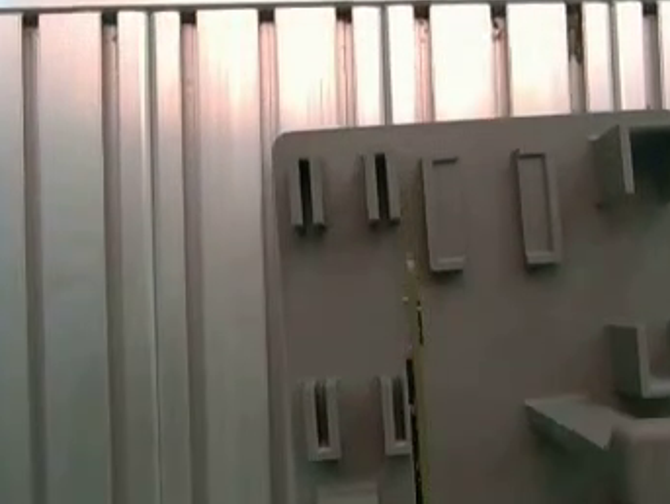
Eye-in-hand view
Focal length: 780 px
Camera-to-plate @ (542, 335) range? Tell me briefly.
The plate @ (542, 335) sits about 380 mm away.
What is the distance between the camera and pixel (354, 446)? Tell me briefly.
That's 379 mm.
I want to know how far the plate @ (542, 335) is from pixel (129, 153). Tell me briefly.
Close to 226 mm.
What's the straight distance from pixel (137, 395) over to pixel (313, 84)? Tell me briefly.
That's roughly 180 mm.
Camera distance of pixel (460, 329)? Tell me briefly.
Roughly 381 mm.
